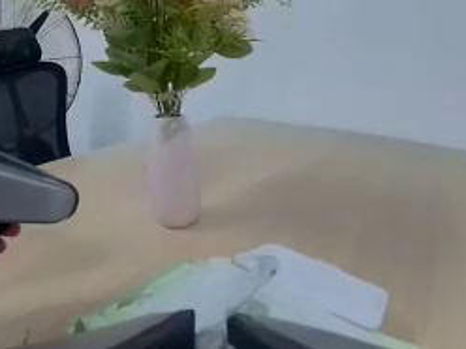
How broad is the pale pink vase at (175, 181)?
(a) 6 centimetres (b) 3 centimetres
(a) 6 centimetres
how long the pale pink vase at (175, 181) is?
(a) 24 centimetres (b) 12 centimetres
(b) 12 centimetres
